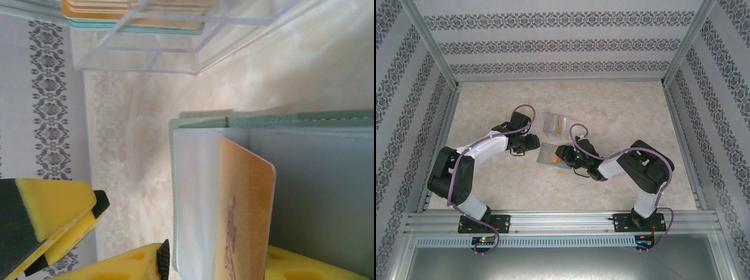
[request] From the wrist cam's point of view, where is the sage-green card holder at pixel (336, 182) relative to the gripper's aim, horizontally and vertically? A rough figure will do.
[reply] right: 41 millimetres / up: 30 millimetres
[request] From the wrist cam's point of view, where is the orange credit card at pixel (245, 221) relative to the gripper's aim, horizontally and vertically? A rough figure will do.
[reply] right: 12 millimetres / up: 20 millimetres
